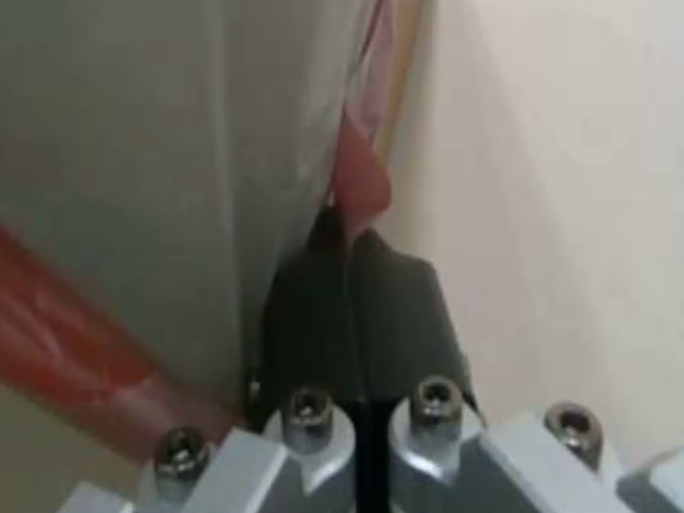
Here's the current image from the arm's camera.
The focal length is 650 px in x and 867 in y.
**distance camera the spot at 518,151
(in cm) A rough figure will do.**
It's roughly 62 cm from the lens.

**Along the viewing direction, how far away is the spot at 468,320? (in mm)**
Depth: 674 mm.

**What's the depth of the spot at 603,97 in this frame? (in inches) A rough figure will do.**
The spot at 603,97 sits about 23 in away.

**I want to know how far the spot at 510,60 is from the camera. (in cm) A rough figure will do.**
60 cm from the camera.

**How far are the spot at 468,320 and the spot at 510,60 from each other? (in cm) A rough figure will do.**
Just about 20 cm.

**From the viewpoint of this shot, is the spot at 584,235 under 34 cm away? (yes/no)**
No.

